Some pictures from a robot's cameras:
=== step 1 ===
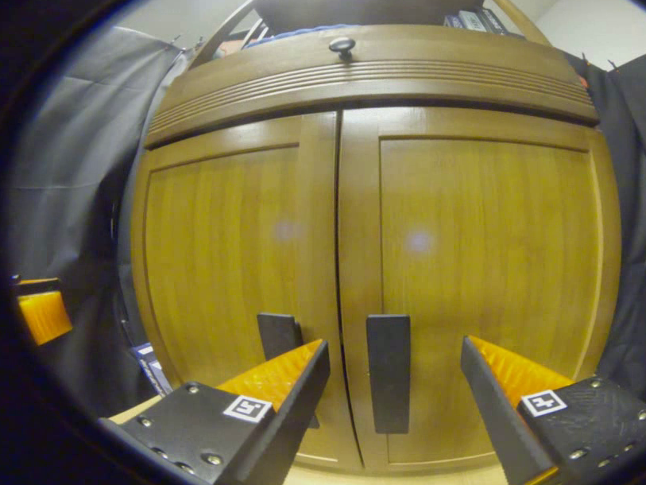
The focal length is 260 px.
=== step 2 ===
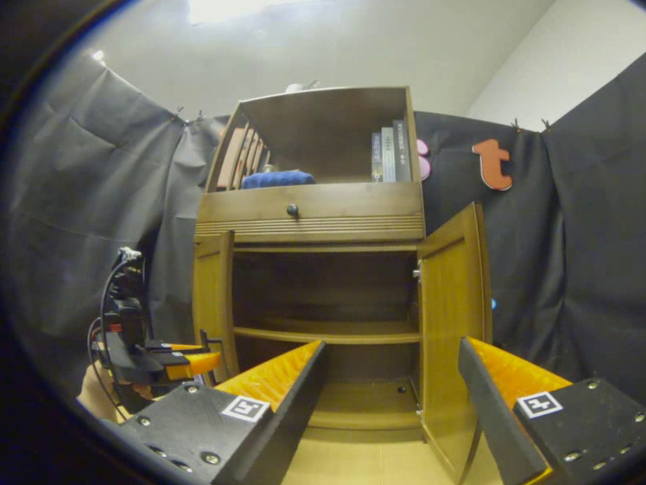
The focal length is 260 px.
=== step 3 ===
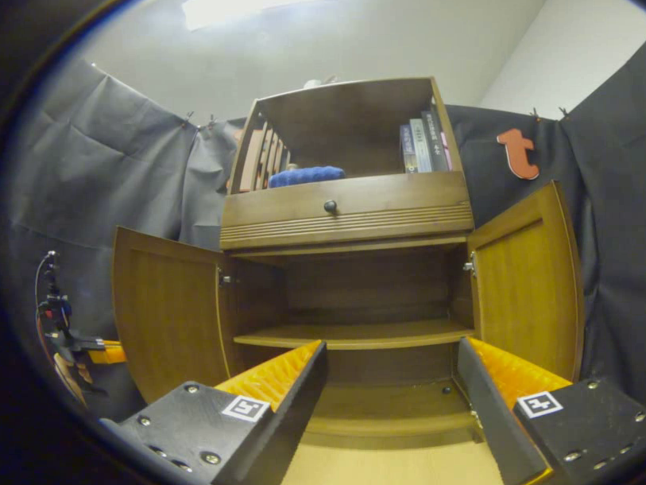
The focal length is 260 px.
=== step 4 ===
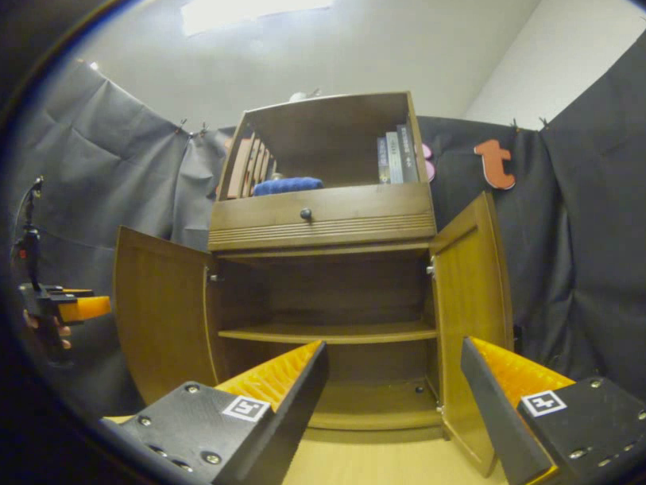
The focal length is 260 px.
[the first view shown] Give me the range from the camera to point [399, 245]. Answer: That's 0.186 m.
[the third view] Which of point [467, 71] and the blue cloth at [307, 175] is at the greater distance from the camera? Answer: Point [467, 71] is the more distant one.
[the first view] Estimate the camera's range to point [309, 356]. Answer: Looks like 0.135 m.
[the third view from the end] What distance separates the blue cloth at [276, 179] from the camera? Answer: I'd estimate 0.600 m.
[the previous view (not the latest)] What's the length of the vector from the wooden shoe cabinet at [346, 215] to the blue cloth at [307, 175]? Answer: Straight line: 0.156 m.
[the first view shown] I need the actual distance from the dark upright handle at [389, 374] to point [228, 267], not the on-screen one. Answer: Roughly 0.181 m.
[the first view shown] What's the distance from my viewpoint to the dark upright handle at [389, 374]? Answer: Depth: 0.168 m.
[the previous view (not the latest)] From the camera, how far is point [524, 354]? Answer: Point [524, 354] sits about 0.219 m away.
